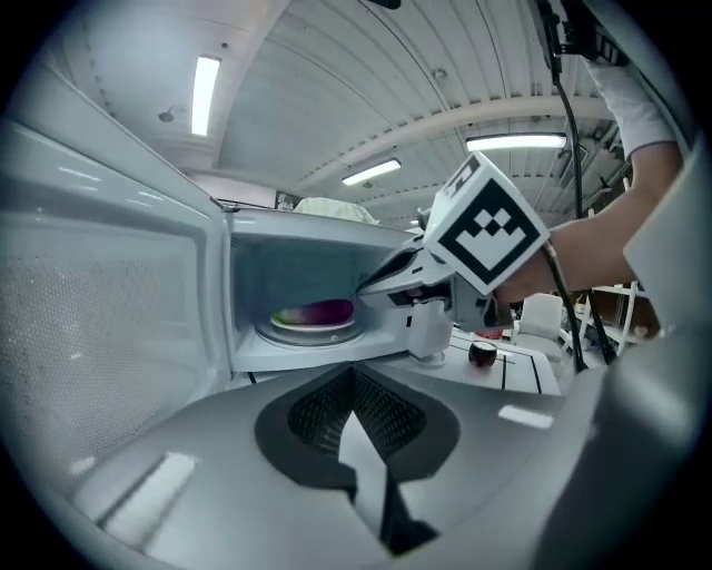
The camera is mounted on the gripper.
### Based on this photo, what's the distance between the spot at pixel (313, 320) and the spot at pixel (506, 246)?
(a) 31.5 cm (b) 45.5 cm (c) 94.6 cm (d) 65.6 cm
a

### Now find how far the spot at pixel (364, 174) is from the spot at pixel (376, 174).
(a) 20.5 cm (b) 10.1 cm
a

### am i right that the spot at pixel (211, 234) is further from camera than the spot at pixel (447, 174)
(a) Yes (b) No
b

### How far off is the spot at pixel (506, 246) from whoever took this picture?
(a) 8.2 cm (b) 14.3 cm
a

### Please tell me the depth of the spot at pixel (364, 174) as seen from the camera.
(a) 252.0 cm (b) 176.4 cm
a

